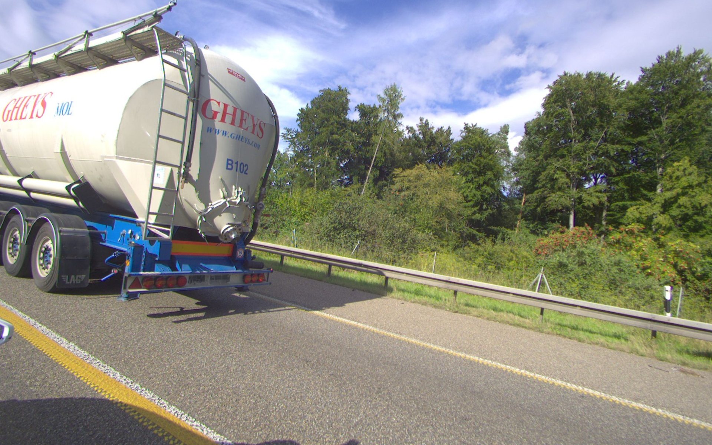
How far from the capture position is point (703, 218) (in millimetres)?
22850

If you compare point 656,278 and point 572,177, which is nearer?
point 656,278

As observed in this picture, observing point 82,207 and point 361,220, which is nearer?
point 82,207

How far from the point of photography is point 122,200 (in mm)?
5379

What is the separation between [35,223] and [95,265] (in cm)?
153

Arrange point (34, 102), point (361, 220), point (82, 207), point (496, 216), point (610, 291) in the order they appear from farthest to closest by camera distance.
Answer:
point (496, 216)
point (361, 220)
point (610, 291)
point (34, 102)
point (82, 207)

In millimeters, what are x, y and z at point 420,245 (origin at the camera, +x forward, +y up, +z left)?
(19609, -654, -3375)

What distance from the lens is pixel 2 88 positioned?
7.51 metres

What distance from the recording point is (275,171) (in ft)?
19.0

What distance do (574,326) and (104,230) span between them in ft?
32.2

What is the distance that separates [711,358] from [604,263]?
306 inches

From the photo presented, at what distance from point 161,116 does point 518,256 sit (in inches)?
613

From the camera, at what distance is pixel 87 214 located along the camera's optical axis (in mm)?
6099

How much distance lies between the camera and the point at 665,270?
14460 mm

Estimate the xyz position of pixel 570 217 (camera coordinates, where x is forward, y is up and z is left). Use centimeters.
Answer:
(5262, 209, -3065)

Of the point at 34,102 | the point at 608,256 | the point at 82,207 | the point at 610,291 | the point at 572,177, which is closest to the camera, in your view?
the point at 82,207

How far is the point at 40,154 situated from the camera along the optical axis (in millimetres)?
5935

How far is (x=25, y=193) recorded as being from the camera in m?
6.51

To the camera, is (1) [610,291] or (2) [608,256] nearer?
(1) [610,291]

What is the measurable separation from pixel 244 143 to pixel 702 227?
3076cm

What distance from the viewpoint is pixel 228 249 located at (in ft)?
18.6

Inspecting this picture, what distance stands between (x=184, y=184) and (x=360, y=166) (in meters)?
58.8

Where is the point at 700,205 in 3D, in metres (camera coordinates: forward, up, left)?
(22.77, 1.59, -21.35)
